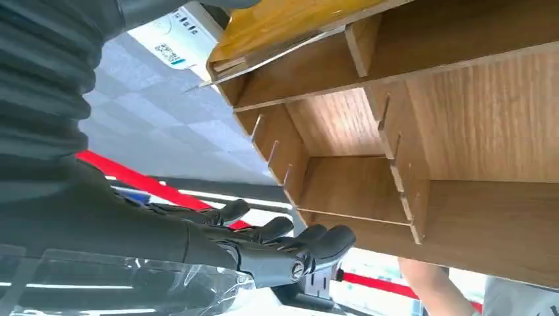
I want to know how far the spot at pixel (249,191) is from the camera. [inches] Roughly 152.9 inches.
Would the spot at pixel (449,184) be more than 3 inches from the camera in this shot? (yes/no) Yes.
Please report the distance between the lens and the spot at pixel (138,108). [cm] Roughly 259.8 centimeters.
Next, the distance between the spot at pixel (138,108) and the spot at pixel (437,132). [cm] Roughly 282.8 centimeters.
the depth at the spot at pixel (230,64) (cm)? Roughly 17.6 centimeters.
